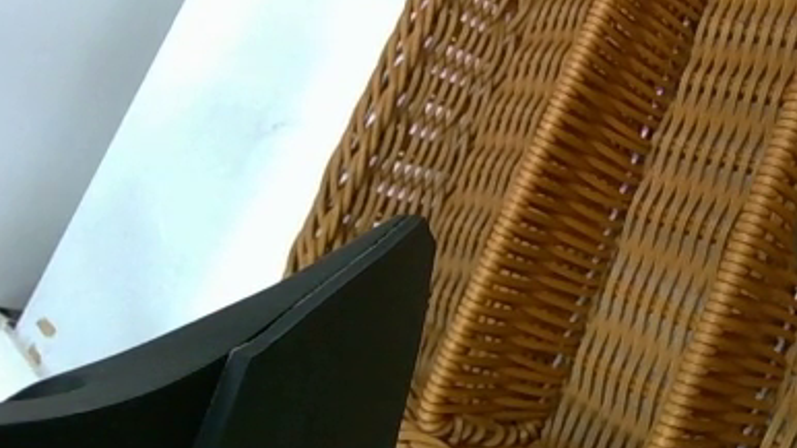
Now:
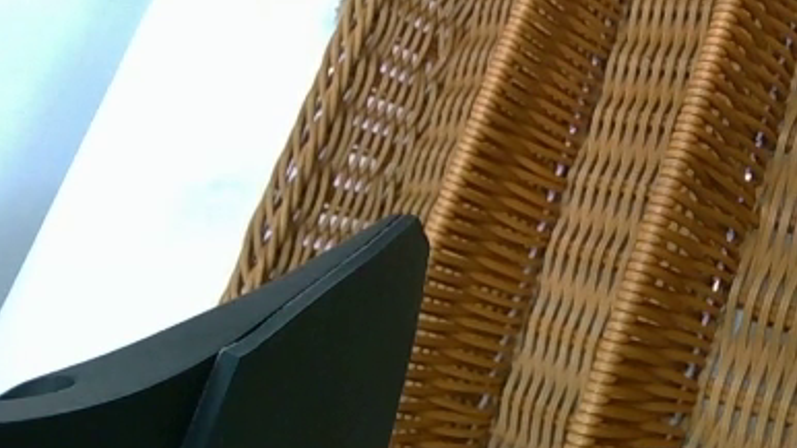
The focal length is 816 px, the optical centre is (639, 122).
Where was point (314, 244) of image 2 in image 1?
[388, 191]
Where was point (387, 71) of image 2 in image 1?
[467, 20]
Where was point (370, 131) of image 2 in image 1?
[448, 80]
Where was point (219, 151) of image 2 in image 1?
[284, 92]
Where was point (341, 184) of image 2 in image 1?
[417, 133]
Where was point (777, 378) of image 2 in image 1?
out of view
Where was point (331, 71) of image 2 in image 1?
[413, 16]
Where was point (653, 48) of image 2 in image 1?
[747, 13]
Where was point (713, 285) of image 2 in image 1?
out of view
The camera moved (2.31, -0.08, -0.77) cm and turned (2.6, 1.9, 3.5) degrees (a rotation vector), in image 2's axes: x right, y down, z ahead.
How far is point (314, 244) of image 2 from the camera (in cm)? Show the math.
In image 1: (388, 191)
Lens distortion: small
Corrected for the turn = (388, 191) rotated by (-2.6, -1.9, -3.5) degrees = (363, 246)
Shift in x = 363 − 314 = 49 px
Pixels from centre = 363 − 639 = -276 px
Depth = (focal length × move right − pixels from centre × move ahead) ÷ shift = (816 × 2.31 − (-276) × (-0.77)) ÷ 49 = (1884.96 − 212.52) ÷ 49 = 1672.44 ÷ 49 = 34.1 cm
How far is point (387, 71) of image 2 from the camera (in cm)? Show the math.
In image 1: (467, 20)
Lens distortion: small
Corrected for the turn = (467, 20) rotated by (-2.6, -1.9, -3.5) degrees = (435, 68)
Shift in x = 435 − 387 = 48 px
Pixels from centre = 435 − 639 = -204 px
Depth = (focal length × move right − pixels from centre × move ahead) ÷ shift = (816 × 2.31 − (-204) × (-0.77)) ÷ 48 = (1884.96 − 157.08) ÷ 48 = 1727.88 ÷ 48 = 36.0 cm
